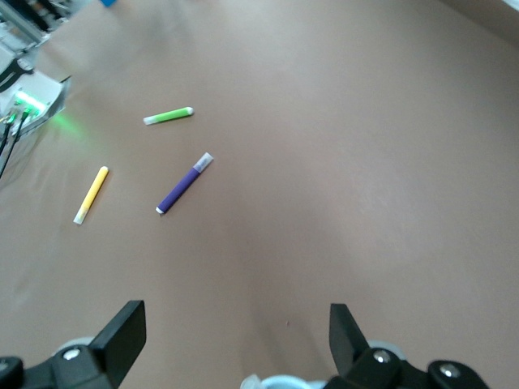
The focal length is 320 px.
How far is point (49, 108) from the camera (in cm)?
103.2
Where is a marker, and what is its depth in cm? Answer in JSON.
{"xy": [206, 160], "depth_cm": 54.0}
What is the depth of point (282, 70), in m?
0.57
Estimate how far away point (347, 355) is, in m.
0.12
